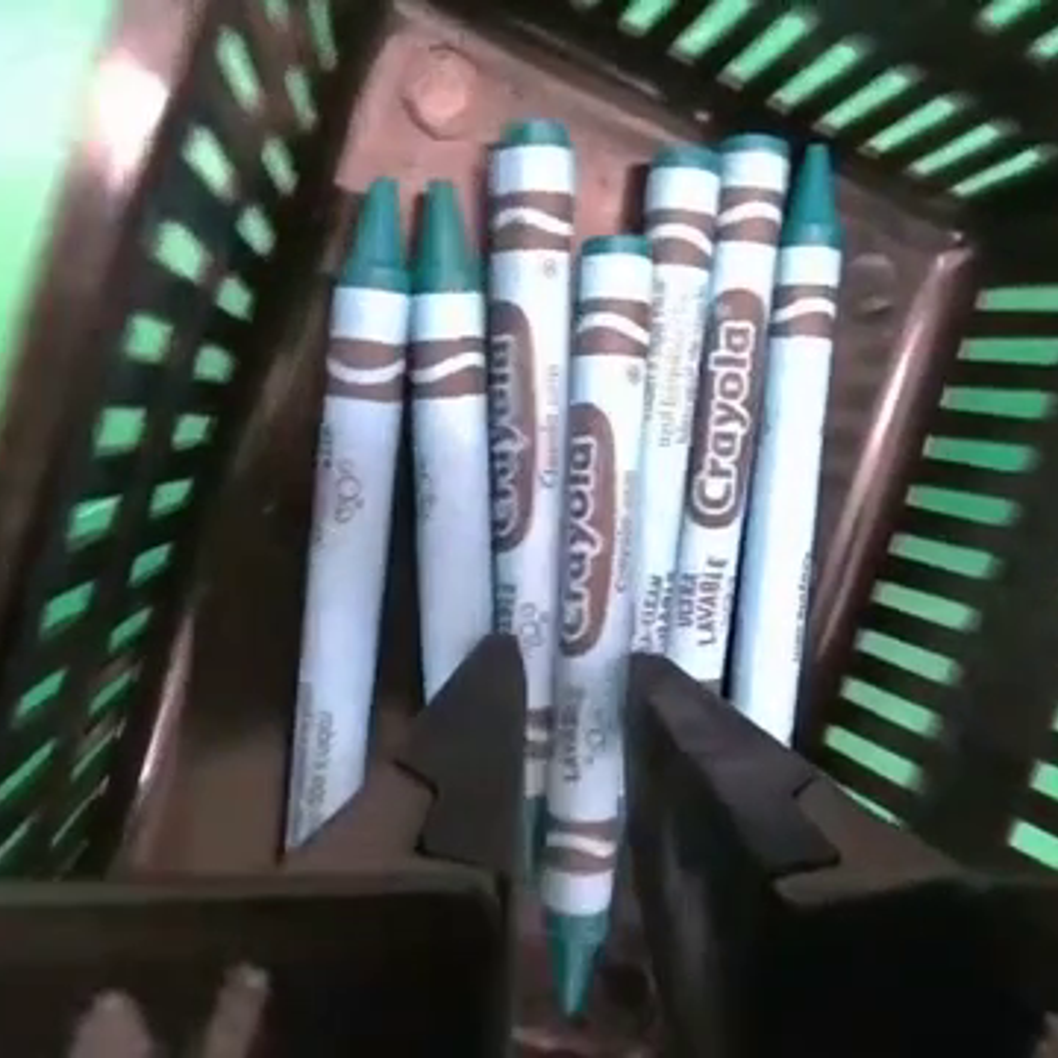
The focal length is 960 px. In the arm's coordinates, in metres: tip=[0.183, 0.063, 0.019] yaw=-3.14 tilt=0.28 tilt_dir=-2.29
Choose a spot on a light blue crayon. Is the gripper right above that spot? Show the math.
Light blue crayon: at (562, 856)
Spot straight below the gripper: (546, 663)
Offset right in the image ≈ -0.002 m
Offset up in the image ≈ -0.019 m
Image right, in the arm's axes = (cos(yaw), sin(yaw)) = (cos(-3.14), sin(-3.14)) = (-1.000, -0.002)
Image up, in the arm's axes = (-sin(yaw), cos(yaw)) = (0.002, -1.000)
Move = offset right × image right + offset up × image up = -0.002 × (-1.000, -0.002) + (-0.019) × (0.002, -1.000) = (0.002, 0.019) m
New position = tip + move = (0.183, 0.063) + (0.002, 0.019) = (0.185, 0.082) m
Distance to move = √(0.002² + 0.019²) = 0.019 m
Lined up (within 0.02 m)? 0.019 < 0.02, so yes
